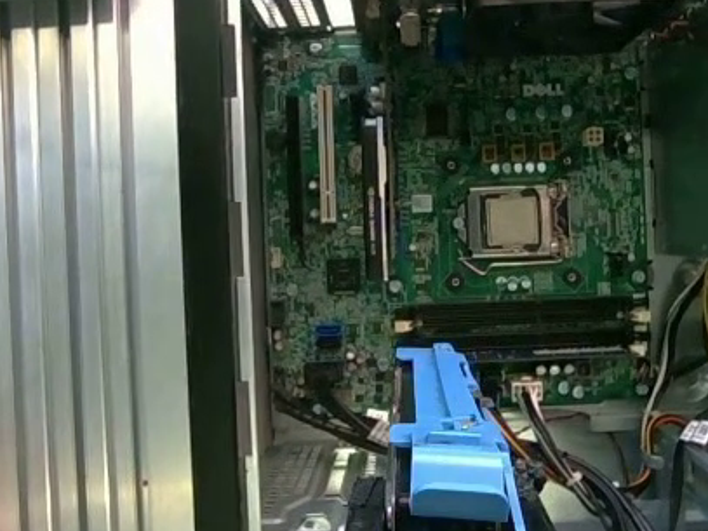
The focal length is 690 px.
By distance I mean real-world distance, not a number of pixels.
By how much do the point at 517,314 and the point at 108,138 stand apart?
294 mm

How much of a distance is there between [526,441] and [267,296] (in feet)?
0.598

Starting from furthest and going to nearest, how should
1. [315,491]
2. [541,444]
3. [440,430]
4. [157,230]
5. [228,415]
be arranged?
1. [157,230]
2. [541,444]
3. [315,491]
4. [228,415]
5. [440,430]

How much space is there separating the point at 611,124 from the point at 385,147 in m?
0.162

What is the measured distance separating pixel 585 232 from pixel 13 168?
0.382 metres

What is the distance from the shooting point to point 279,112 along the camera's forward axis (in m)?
0.442

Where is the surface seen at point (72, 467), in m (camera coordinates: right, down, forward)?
(-0.189, 0.135, 0.480)

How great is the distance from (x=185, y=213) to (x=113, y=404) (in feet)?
0.776

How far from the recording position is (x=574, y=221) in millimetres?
433

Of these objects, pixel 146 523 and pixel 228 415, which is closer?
pixel 228 415

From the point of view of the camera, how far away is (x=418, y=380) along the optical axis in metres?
0.207

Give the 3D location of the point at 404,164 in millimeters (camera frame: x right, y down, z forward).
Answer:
(33, -65, 439)

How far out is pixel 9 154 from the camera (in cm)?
47.5

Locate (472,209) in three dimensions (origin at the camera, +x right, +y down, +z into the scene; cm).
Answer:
(7.5, -3.6, 43.3)

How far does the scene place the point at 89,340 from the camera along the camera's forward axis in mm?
476

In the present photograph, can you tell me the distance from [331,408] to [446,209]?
14.3 cm

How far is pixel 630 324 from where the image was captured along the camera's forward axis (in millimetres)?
428

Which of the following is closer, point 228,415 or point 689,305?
point 228,415

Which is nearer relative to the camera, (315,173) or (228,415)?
(228,415)

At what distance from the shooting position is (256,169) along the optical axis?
0.398 metres

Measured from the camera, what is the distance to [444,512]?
123 millimetres

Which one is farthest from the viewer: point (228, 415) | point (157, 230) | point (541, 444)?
point (157, 230)

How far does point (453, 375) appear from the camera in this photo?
206 millimetres
